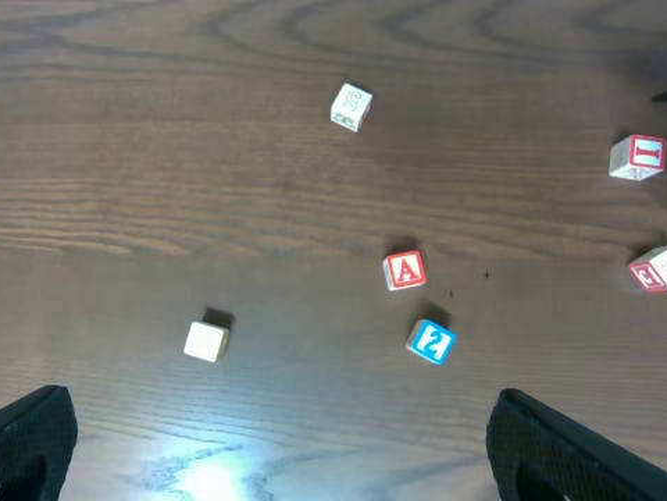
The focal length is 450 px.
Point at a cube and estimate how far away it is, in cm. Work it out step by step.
Pixel: (639, 152)
Endpoints: (635, 180), (640, 136)
Apparent size = sqrt((640 - 635)^2 + (180 - 136)^2) = 44 px
Physical size: about 4.1 cm
Distance = focal length * physical size / apparent size = 450 * 4.1 / 44 = 41.9 cm
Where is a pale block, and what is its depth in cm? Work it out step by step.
Pixel: (207, 336)
Endpoints: (188, 337), (223, 346)
Apparent size = sqrt((223 - 188)^2 + (346 - 337)^2) = 36 px
Physical size: about 3.3 cm
Distance = focal length * physical size / apparent size = 450 * 3.3 / 36 = 41.2 cm
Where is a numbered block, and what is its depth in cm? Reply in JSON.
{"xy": [664, 269], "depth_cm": 38.6}
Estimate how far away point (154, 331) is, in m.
0.450
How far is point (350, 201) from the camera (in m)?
0.452
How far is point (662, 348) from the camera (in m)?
0.404
